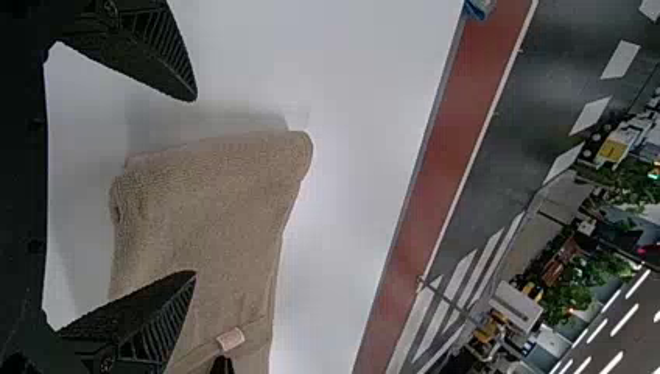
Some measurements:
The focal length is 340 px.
the towel seen at (x=210, y=211) to the surface at (x=618, y=170) dist (m) = 10.08
the surface at (x=439, y=167)-the towel seen at (x=210, y=211) closer to camera = towel seen at (x=210, y=211)
foreground pick, the surface at (x=442, y=228) vs the surface at (x=516, y=301) = surface at (x=442, y=228)
measured depth of the surface at (x=64, y=267) (m) = 0.25
the surface at (x=618, y=170) camera range (m) = 7.73
nearer item, the surface at (x=178, y=187) vs the surface at (x=461, y=77) = surface at (x=178, y=187)
measured distance the surface at (x=442, y=228) to the surface at (x=461, y=77) (m) = 1.61
